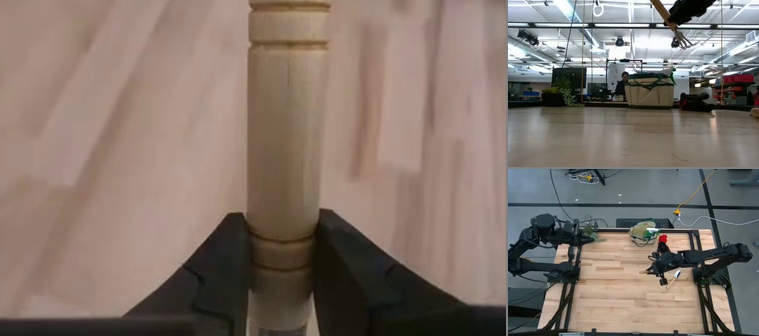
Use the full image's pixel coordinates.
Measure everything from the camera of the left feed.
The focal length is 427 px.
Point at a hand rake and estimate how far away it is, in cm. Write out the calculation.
Position in the image: (287, 89)
Edges: (247, 153), (320, 154)
Size in pixels = √((320 - 247)² + (154 - 153)²) = 73 px
Real size ≈ 1.6 cm
Distance from the camera = focal length × real size / size in pixels = 427 × 1.6 / 73 = 9.4 cm
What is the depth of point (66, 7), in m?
0.410
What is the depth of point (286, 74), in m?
0.086
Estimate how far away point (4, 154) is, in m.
0.328
